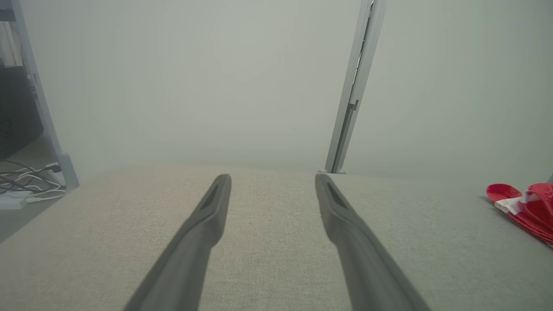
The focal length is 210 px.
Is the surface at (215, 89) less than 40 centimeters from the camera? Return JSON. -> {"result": false}
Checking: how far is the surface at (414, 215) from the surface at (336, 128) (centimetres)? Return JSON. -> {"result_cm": 32.7}
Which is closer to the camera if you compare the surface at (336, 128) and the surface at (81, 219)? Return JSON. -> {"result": "surface at (81, 219)"}
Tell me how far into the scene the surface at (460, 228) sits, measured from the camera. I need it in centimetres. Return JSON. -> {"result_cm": 33.4}
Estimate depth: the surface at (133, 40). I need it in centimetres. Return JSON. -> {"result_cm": 51.4}
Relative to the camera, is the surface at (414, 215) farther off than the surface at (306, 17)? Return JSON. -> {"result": false}
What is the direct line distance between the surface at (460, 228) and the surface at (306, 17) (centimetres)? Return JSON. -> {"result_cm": 52.8}
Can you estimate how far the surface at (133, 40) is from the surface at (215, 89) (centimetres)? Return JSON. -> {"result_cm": 22.9}
